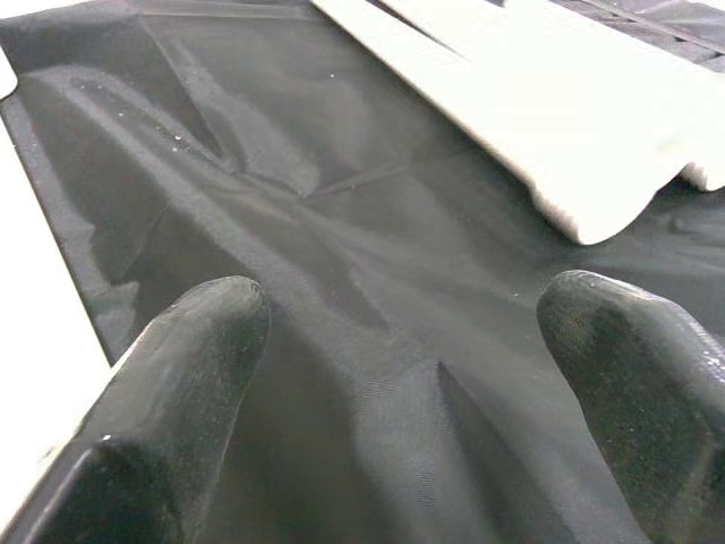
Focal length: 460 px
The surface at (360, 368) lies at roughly 14.8 cm from the camera.
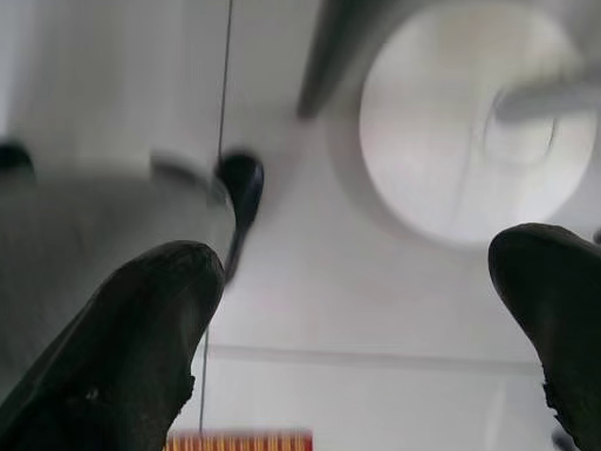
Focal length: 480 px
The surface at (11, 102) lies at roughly 60.1 cm from the camera.
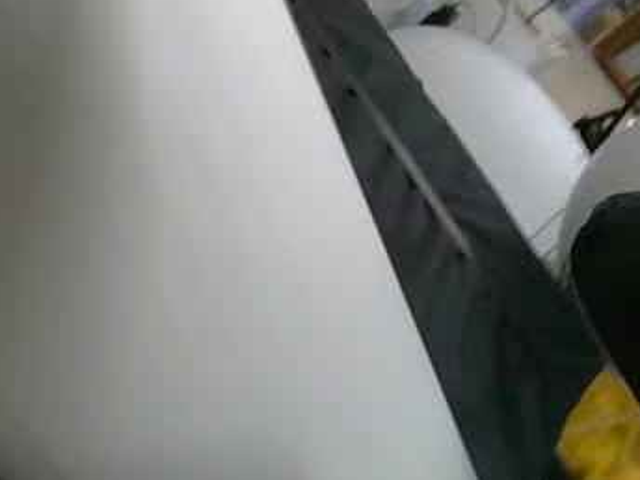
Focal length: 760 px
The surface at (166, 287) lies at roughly 5.5 cm from the camera.
